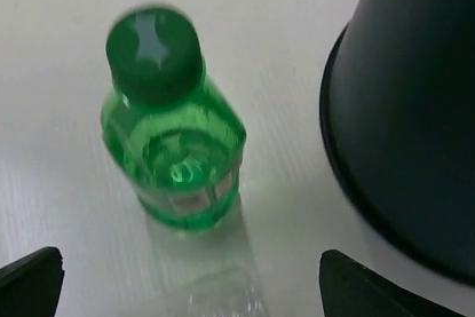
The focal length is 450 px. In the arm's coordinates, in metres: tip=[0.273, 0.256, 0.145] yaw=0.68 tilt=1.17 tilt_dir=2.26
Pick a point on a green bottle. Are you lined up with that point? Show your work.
Green bottle: pixel (174, 135)
Where the gripper would land if lowered straight down: (202, 297)
Error right in the image ≈ -0.006 m
Error up in the image ≈ 0.047 m
Image right, in the arm's axes = (cos(yaw), sin(yaw)) = (cos(0.68), sin(0.68)) = (0.778, 0.629)
Image up, in the arm's axes = (-sin(yaw), cos(yaw)) = (-0.629, 0.778)
Move = error right × image right + error up × image up = -0.006 × (0.778, 0.629) + 0.047 × (-0.629, 0.778) = (-0.034, 0.033) m
Target = tip + move = (0.273, 0.256) + (-0.034, 0.033) = (0.239, 0.289) m
Length of the move = √((-0.034)² + 0.033²) = 0.047 m
Lined up (within 0.02 m)? 0.047 ≥ 0.02, so no
